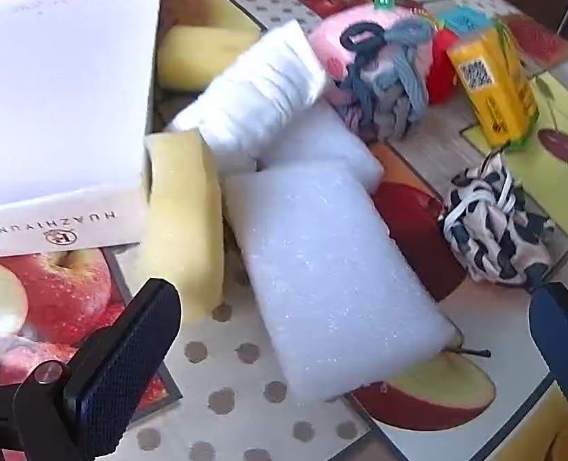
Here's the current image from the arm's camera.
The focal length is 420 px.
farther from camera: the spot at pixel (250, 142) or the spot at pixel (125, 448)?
the spot at pixel (250, 142)

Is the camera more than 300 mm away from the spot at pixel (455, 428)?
no

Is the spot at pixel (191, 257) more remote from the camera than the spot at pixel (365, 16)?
no

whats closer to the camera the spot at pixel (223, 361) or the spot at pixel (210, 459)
the spot at pixel (210, 459)

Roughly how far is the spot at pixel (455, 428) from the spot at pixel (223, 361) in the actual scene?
93 mm

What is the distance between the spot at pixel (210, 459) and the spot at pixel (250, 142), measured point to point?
130 mm

